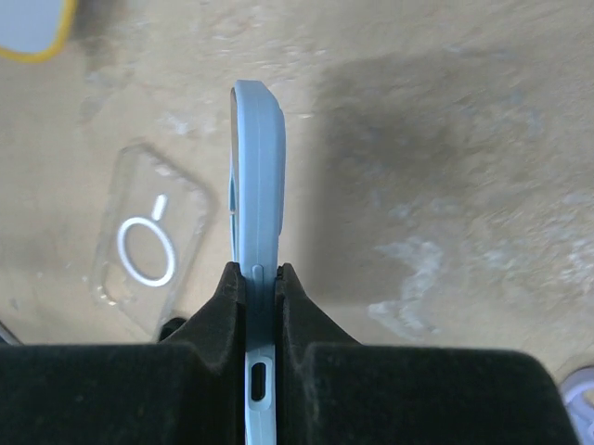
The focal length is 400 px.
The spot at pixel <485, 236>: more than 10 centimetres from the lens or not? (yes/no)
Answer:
Yes.
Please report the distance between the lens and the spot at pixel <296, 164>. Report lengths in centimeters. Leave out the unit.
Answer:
21.8
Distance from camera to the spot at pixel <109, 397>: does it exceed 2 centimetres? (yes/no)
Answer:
Yes.
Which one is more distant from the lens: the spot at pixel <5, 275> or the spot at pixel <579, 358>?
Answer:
spot at pixel <5, 275>
